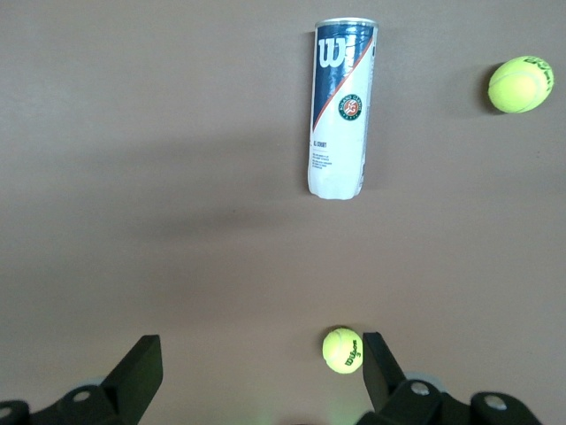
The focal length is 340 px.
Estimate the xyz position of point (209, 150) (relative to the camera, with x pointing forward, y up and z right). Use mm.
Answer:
(492, 92, -109)

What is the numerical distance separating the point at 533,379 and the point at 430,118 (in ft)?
1.70

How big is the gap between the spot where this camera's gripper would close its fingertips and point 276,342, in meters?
0.46

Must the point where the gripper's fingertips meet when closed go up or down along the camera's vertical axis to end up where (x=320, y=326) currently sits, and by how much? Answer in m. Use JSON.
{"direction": "down", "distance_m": 0.132}

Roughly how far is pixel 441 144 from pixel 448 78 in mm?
89

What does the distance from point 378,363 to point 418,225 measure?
0.44 metres

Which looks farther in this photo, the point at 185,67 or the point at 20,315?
the point at 20,315

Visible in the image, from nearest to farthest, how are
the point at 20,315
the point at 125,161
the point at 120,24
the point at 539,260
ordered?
the point at 120,24 < the point at 125,161 < the point at 539,260 < the point at 20,315

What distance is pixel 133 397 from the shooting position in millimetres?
122

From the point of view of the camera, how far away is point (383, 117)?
1.561 feet

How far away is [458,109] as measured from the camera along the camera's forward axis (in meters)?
0.47

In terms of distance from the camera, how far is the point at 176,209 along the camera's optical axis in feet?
1.71

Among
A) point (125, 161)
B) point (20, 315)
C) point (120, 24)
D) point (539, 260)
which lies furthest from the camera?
point (20, 315)

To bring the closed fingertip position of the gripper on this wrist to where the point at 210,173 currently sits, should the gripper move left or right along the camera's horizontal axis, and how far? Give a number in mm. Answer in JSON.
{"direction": "left", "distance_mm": 98}

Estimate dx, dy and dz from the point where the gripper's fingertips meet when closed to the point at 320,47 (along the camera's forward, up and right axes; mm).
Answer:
(236, 255, 53)

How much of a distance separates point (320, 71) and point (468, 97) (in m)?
0.22

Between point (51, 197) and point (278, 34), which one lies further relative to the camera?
point (51, 197)

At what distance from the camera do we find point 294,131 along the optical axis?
1.586ft

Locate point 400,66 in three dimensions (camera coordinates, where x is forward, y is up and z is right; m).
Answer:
(0.455, 0.197, 0.154)

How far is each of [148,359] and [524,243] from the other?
0.58m

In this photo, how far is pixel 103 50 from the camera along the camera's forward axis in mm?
451

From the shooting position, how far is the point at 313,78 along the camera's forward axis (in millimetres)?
461

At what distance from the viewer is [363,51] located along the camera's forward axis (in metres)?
0.39

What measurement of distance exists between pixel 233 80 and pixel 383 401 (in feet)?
1.43

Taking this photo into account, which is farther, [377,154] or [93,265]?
[93,265]

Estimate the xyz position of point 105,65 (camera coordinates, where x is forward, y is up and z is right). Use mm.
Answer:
(457, 201, -242)

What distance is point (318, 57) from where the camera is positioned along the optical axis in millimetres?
404
